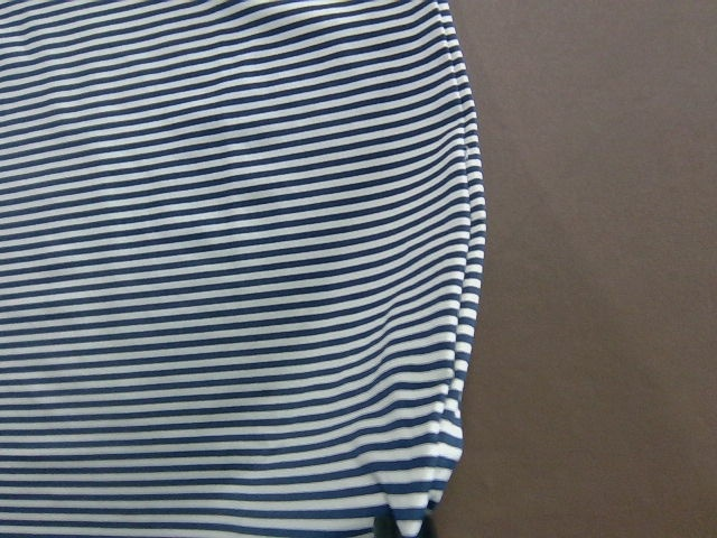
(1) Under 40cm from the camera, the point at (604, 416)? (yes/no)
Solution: Yes
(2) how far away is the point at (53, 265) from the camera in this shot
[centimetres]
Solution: 25.8
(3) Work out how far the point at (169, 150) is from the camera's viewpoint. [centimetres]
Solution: 25.7
